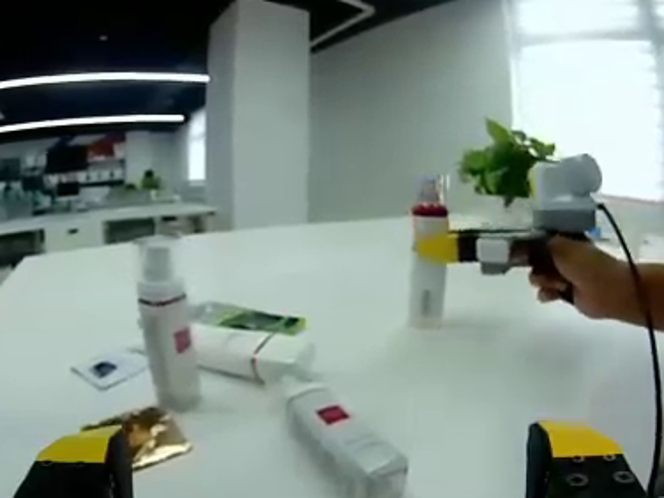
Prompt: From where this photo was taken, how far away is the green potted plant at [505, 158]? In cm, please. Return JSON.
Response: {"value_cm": 104.0}

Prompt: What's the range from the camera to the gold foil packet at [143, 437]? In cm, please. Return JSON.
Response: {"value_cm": 19.6}

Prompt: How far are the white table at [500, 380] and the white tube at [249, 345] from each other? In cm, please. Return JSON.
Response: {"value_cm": 21.0}

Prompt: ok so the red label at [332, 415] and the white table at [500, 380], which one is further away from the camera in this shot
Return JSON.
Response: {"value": "white table"}

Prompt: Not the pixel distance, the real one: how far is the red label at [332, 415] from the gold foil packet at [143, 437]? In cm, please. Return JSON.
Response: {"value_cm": 12.4}

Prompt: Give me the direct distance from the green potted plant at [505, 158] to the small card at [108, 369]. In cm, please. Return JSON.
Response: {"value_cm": 112.7}

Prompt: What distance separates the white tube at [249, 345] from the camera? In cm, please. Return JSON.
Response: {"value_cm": 28.6}

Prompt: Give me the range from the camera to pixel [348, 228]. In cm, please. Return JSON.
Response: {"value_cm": 124.7}

